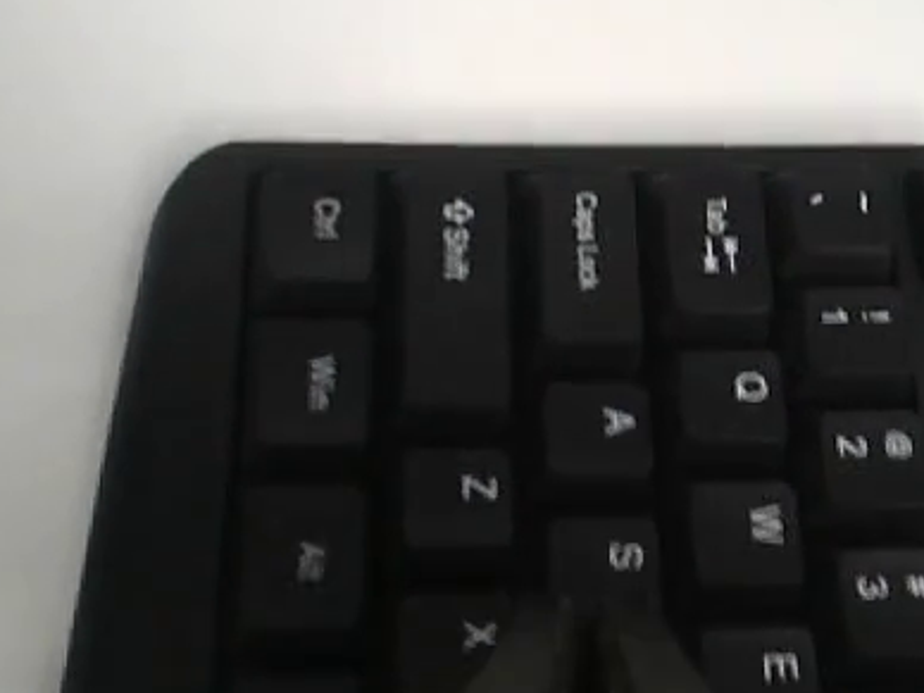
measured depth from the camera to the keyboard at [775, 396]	16 centimeters
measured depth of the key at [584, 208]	17 centimeters
